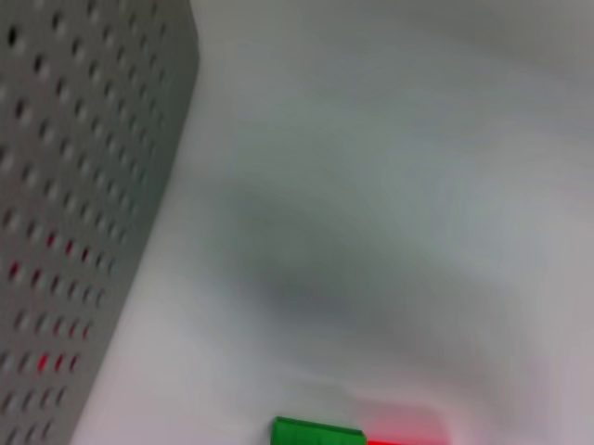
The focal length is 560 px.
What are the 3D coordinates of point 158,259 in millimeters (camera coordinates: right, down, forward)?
(-51, 13, 218)

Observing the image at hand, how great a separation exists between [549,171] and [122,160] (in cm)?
16.0

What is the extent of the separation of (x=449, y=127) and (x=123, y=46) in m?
0.13

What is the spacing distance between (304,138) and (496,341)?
106mm

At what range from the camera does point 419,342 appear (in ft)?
0.69

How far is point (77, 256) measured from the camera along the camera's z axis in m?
0.15

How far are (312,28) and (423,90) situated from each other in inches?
2.11

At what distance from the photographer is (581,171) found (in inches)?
8.75

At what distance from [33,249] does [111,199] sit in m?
0.04

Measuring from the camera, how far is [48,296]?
144 mm

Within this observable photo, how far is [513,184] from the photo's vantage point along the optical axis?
0.727 feet

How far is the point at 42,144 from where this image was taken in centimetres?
12.4

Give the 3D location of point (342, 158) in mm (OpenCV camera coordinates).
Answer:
(21, -27, 226)

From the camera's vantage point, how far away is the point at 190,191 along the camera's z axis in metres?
0.22

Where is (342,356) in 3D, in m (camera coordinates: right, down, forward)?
(0.019, 0.048, 0.209)

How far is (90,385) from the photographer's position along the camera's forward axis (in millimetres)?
194

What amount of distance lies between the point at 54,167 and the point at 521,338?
0.552 ft

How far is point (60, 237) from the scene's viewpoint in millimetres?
143
